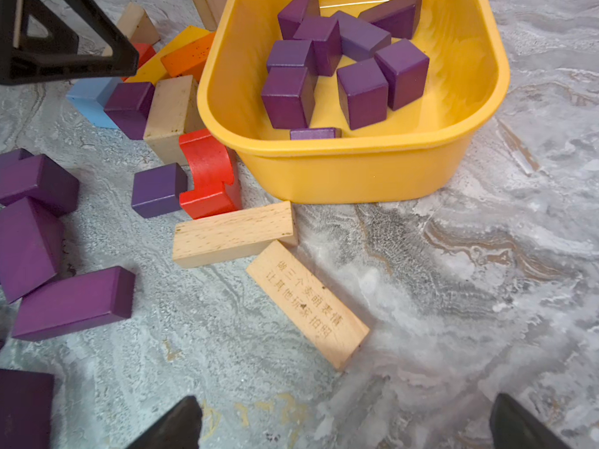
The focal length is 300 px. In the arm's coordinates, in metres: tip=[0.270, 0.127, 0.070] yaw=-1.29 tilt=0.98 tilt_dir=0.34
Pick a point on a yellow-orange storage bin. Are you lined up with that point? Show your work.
Yellow-orange storage bin: at (353, 172)
Where the gripper would land if lowered vertically: (352, 417)
Gap right in the picture ≈ 0.005 m
Gap up in the picture ≈ 0.106 m
Picture right, in the arm's axes = (cos(yaw), sin(yaw)) = (cos(-1.29), sin(-1.29)) = (0.277, -0.961)
Picture up, in the arm's axes = (-sin(yaw), cos(yaw)) = (0.961, 0.277)
Move = gap right × picture right + gap up × picture up = 0.005 × (0.277, -0.961) + 0.106 × (0.961, 0.277) = (0.103, 0.025) m
Target = tip + move = (0.270, 0.127) + (0.103, 0.025) = (0.373, 0.152) m
Length of the move = √(0.103² + 0.025²) = 0.106 m
Lined up (within 0.02 m)? 0.106 ≥ 0.02, so no
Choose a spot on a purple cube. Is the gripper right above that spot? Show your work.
Purple cube: at (129, 107)
Where the gripper would land if lowered vertically: (352, 417)
Gap right in the picture ≈ -0.162 m
Gap up in the picture ≈ 0.187 m
Picture right, in the arm's axes = (cos(yaw), sin(yaw)) = (cos(-1.29), sin(-1.29)) = (0.277, -0.961)
Picture up, in the arm's axes = (-sin(yaw), cos(yaw)) = (0.961, 0.277)
Move = gap right × picture right + gap up × picture up = -0.162 × (0.277, -0.961) + 0.187 × (0.961, 0.277) = (0.135, 0.207) m
Target = tip + move = (0.270, 0.127) + (0.135, 0.207) = (0.405, 0.334) m
Length of the move = √(0.135² + 0.207²) = 0.247 m
Lined up (within 0.02 m)? 0.247 ≥ 0.02, so no
